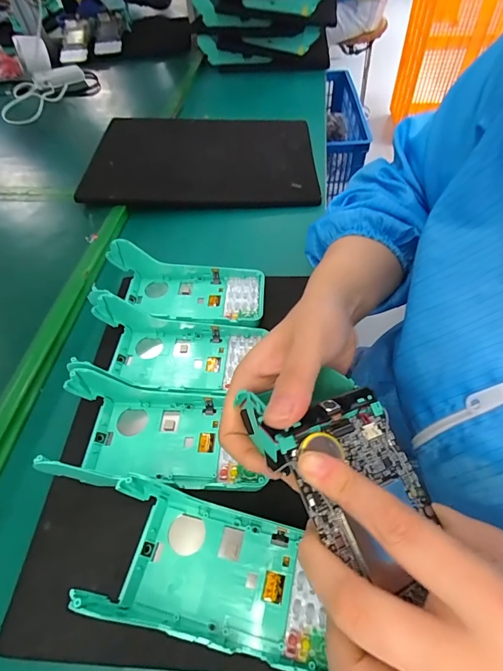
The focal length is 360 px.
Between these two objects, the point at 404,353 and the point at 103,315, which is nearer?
the point at 404,353

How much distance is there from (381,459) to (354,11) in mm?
2129

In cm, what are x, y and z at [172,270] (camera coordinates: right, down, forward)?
(-9.2, -7.6, 42.0)

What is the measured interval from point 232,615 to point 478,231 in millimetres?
296

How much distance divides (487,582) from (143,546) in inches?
8.59

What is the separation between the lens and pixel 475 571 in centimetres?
13.0

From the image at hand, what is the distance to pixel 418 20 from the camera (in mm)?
1644

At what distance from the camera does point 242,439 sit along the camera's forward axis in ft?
0.744

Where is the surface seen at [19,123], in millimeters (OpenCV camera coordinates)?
(-450, -410, 697)

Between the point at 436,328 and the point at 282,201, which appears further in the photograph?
the point at 282,201

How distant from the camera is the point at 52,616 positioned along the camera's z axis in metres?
0.245

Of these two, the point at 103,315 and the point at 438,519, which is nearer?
the point at 438,519

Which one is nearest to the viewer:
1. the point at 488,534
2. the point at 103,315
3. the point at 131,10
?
the point at 488,534

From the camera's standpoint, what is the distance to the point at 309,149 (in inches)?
23.20

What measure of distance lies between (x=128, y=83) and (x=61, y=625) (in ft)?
3.202

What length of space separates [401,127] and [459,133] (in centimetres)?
8.4

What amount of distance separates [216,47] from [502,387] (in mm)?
934

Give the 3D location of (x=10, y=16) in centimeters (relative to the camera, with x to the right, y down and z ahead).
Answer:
(-72.5, -96.1, 108.4)

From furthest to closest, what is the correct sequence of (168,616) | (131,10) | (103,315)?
(131,10), (103,315), (168,616)

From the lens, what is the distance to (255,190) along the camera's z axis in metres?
0.522

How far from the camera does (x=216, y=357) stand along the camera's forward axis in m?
0.355

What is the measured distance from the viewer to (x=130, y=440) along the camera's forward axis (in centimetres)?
30.9

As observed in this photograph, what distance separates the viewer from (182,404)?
1.063 ft
